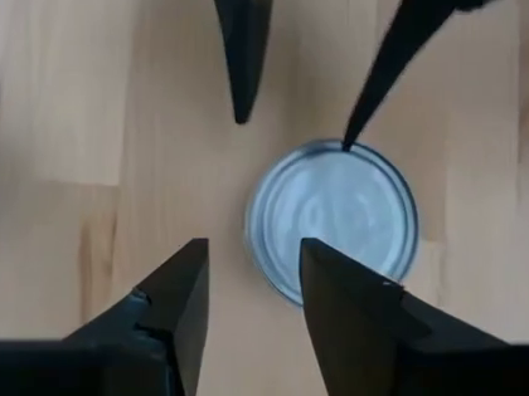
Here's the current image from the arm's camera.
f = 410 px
If the gripper moves 5 centimeters in the direction it points, is it still short of the tin seen at (336, 220), or not? (Y/N)
Answer:
Y
How big is the sideways gap from the hand to the tin seen at (336, 220), and which way in cm? Reply in plain English.
Answer:
Centering the tool tip on the tin seen at (336, 220) calls for a sideways translation of 5.4 centimeters right.
